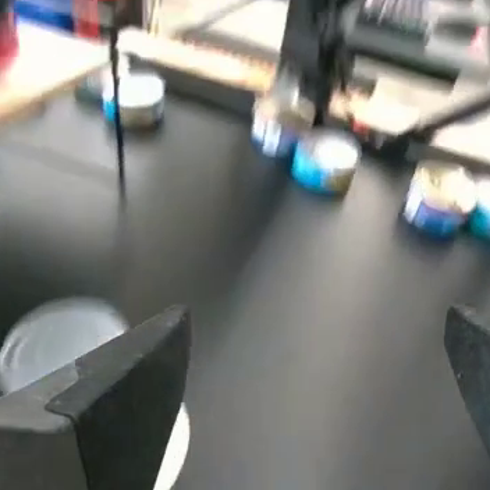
**Question:** Find the gripper displacement, left-right and up-down in the camera view, that aligns it with the silver-lidded can. (in meters)
**Answer:** 0.169 m left, 0.122 m down

**Question:** fingertips to the silver-lidded can, forward component along the gripper's pointing direction only? (in meters)
**Answer:** Approx. 0.182 m

